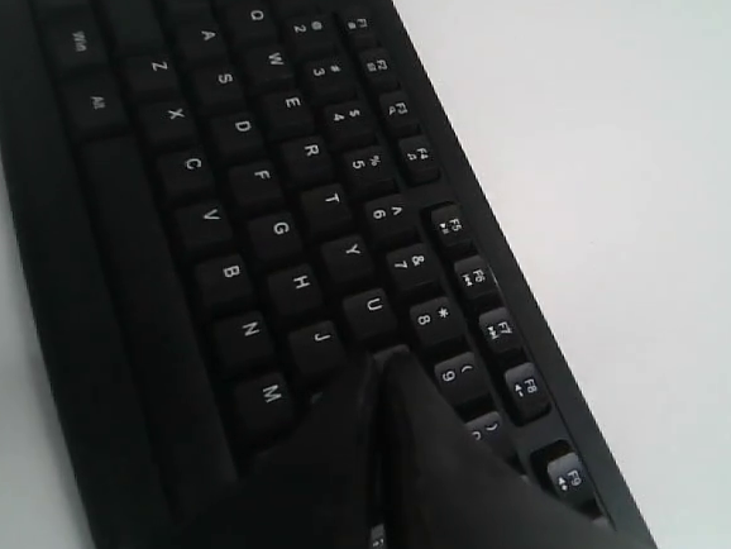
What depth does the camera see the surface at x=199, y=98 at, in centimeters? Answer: 20.5
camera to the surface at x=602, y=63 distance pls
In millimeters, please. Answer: 285
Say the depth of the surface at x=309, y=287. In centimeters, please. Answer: 19.1
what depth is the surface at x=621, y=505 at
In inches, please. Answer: 7.5
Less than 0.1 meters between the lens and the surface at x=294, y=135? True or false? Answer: False
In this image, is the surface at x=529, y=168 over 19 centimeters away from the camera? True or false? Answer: True
